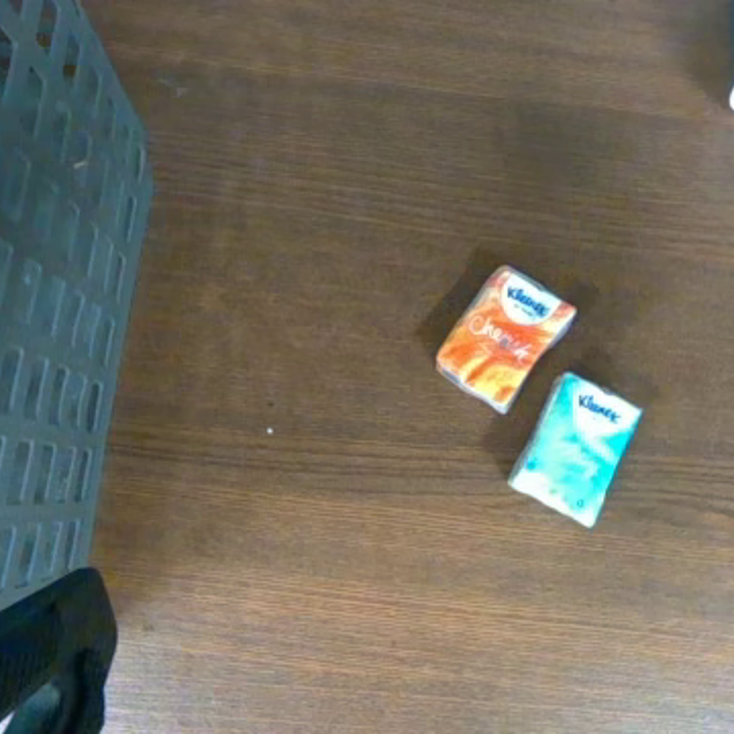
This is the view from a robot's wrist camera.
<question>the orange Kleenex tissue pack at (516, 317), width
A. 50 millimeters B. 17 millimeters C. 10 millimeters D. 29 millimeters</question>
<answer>A</answer>
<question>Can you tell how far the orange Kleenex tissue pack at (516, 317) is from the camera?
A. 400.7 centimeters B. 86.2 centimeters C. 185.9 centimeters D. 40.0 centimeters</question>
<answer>D</answer>
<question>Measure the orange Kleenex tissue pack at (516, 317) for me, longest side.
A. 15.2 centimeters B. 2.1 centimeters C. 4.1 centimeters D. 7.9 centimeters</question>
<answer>D</answer>
